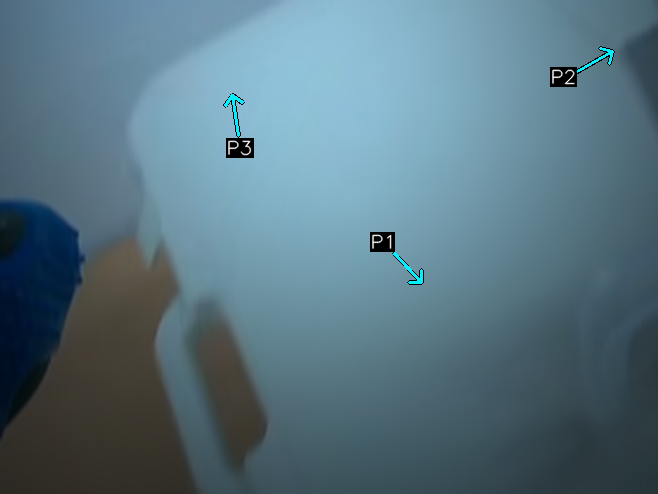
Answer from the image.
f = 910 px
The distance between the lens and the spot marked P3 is 61.4cm.
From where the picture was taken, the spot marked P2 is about 51.2cm away.
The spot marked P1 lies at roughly 46.0cm from the camera.
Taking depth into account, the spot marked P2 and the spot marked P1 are 18.2cm apart.
